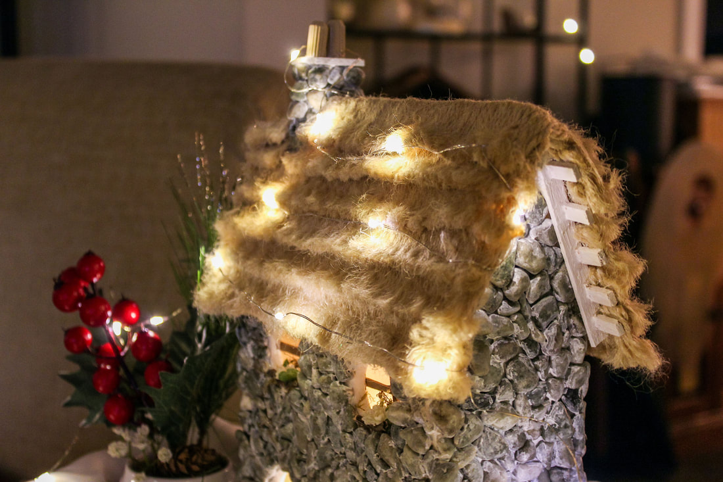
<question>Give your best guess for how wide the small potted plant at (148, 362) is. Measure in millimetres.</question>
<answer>Around 74 mm.</answer>
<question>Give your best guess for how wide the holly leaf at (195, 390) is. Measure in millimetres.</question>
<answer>Around 30 mm.</answer>
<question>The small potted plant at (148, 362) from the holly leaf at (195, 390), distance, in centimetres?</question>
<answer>Around 3 cm.</answer>
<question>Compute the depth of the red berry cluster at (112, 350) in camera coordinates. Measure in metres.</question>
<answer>Around 0.43 m.</answer>
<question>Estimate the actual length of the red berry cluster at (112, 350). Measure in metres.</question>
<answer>Around 0.07 m.</answer>
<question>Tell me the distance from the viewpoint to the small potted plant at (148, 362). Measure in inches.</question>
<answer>Around 17 in.</answer>
